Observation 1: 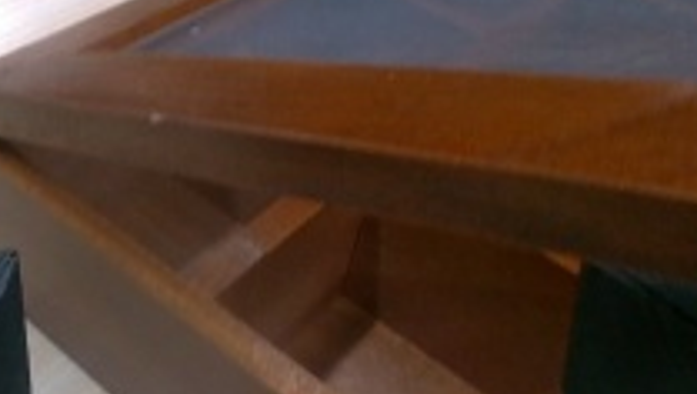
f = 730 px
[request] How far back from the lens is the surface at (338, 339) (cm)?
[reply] 18.7
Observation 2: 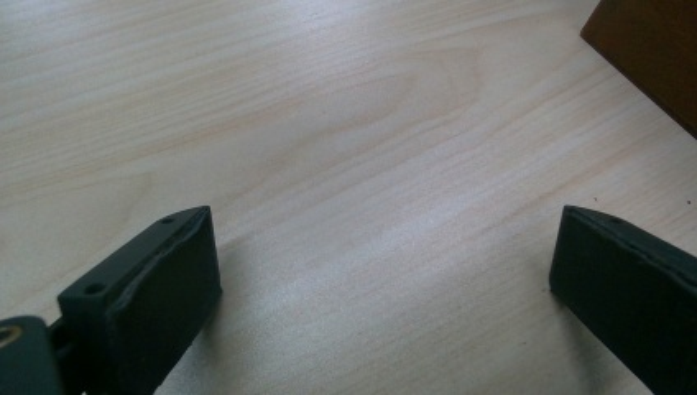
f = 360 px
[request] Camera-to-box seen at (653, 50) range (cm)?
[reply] 12.2
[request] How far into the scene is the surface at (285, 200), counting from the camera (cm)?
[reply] 11.2
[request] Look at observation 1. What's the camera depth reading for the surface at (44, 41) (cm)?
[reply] 16.5
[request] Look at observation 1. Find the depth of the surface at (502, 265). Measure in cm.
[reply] 16.1
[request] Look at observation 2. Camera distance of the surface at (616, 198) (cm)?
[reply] 11.1
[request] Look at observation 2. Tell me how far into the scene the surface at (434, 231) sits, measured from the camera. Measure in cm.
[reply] 10.7
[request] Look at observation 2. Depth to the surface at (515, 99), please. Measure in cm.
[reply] 13.0
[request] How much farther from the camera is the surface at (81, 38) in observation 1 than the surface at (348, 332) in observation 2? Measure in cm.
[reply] 7.4
